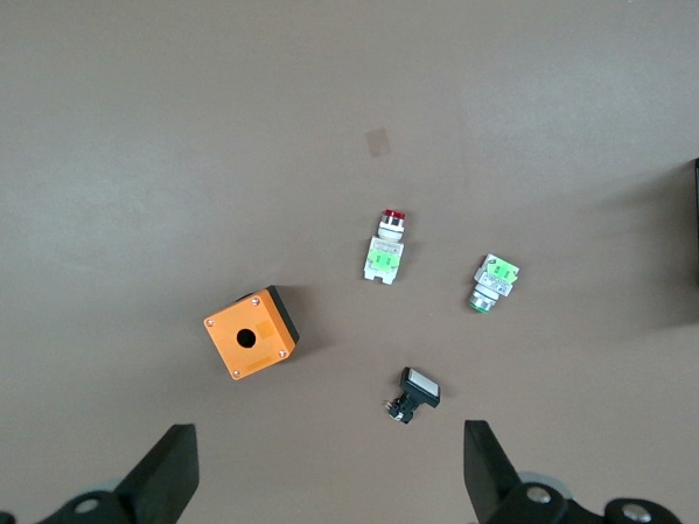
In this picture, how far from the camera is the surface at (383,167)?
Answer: 52.2 cm
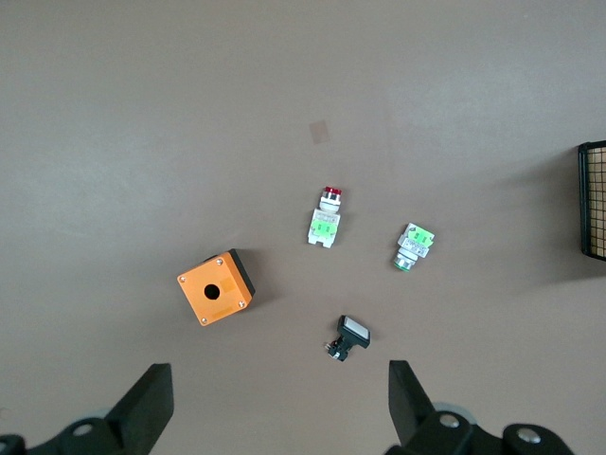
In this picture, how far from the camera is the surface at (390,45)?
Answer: 49.4 cm
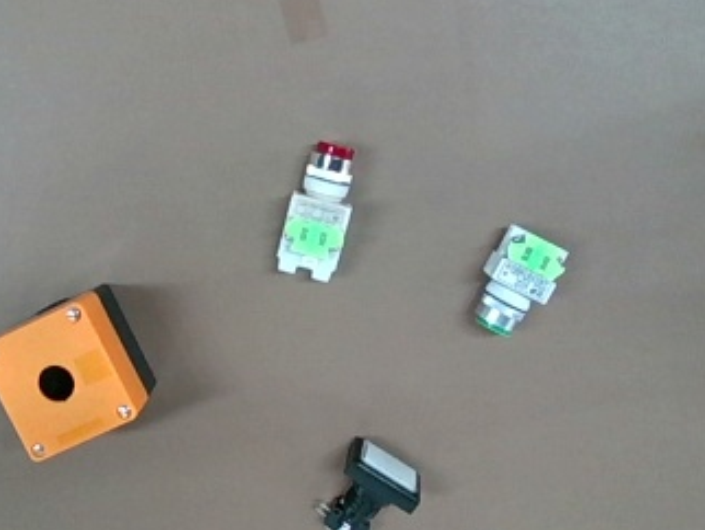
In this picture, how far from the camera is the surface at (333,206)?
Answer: 50.8 cm
